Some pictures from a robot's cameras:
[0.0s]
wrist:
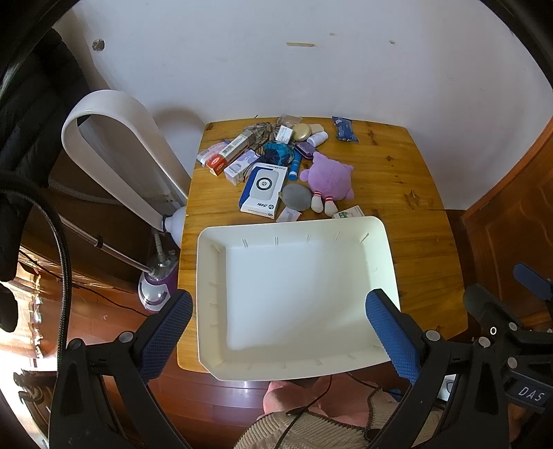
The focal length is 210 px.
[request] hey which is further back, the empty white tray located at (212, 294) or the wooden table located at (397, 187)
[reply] wooden table
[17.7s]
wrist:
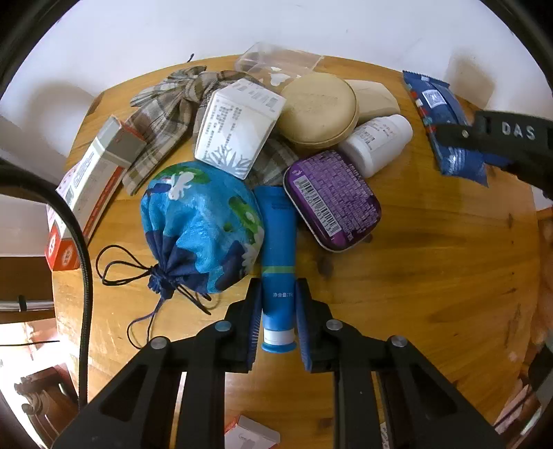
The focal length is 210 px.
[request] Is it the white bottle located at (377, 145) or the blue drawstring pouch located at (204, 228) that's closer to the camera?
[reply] blue drawstring pouch
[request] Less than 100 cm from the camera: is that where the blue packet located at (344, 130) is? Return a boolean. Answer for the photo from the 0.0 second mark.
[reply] true
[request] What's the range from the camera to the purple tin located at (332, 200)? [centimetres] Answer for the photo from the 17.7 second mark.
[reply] 11.0
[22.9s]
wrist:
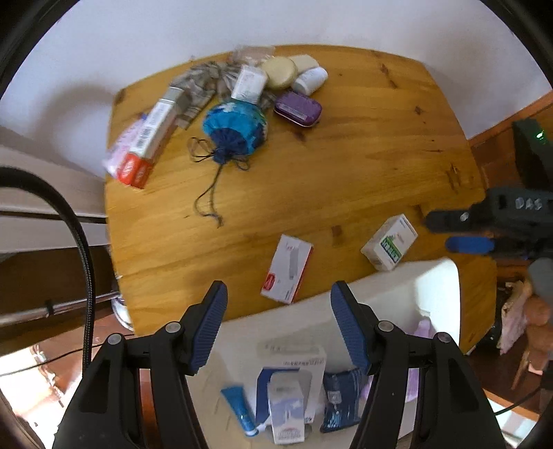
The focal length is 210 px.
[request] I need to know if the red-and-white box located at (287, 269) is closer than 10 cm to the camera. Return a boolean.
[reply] false
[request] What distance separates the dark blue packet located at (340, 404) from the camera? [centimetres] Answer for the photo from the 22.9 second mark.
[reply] 19.2
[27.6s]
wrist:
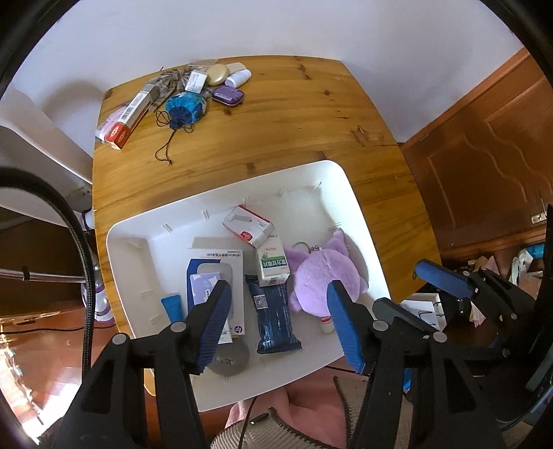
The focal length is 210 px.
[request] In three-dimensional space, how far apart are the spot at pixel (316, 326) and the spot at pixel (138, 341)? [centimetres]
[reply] 25.4
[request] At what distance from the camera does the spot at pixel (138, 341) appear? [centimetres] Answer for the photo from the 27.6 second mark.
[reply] 6.1
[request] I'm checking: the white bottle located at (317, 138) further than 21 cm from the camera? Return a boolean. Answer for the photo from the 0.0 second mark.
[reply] true
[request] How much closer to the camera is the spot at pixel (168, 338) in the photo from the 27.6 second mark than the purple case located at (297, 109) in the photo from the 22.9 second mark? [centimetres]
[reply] 16.4
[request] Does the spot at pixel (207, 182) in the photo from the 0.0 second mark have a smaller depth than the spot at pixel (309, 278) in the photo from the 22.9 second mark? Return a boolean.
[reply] false
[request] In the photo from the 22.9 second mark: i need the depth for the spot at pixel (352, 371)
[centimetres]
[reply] 20.2
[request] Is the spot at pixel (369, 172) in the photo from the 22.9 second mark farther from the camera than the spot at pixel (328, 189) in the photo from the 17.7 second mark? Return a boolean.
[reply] true
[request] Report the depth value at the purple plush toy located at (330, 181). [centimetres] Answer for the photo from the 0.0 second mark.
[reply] 40.5
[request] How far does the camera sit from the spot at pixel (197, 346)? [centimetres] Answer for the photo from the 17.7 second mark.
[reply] 6.2
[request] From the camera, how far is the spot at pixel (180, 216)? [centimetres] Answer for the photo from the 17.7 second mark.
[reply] 9.3
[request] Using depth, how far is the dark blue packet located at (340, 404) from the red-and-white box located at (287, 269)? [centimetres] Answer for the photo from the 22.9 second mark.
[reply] 19.5
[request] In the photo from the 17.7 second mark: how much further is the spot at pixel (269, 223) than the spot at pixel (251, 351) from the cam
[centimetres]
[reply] 4.6
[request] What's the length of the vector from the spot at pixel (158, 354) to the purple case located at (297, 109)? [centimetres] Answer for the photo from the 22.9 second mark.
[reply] 26.7
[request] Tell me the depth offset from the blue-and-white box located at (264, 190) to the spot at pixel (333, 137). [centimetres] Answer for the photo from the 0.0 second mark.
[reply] 9.6
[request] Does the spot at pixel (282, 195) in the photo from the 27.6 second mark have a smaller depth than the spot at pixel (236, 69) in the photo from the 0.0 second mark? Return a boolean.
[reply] true
